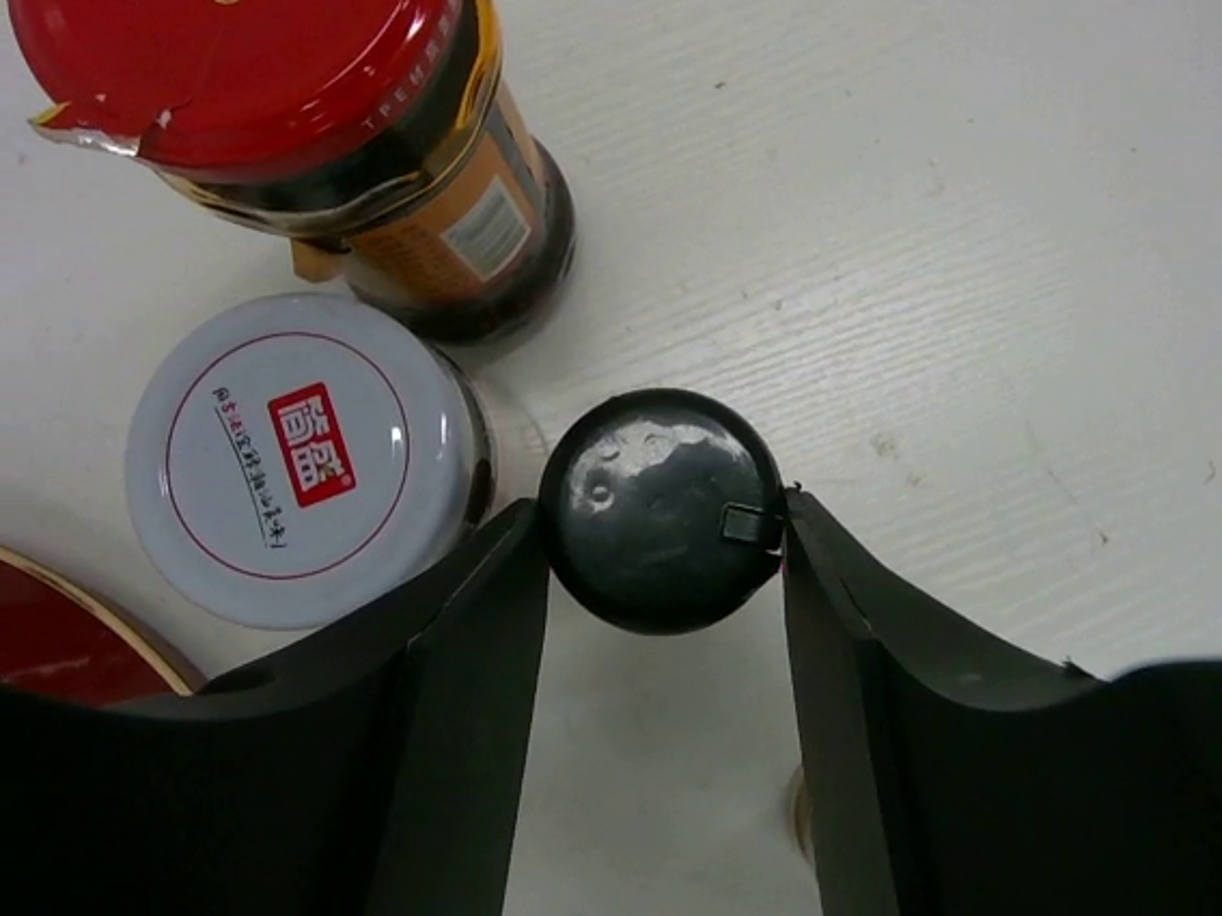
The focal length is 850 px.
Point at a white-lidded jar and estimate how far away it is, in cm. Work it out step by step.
Pixel: (313, 453)
Edges: (153, 563), (440, 356)
Apparent size = √((440 - 153)² + (563 - 356)²) = 354 px
True size ≈ 6.2 cm
Depth = focal length × true size / apparent size = 850 × 6.2 / 354 = 14.9 cm
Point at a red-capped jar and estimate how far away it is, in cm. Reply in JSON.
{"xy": [285, 44], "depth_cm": 11.9}
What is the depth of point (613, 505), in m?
0.141
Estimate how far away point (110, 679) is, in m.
0.232
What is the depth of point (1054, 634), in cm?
23.7
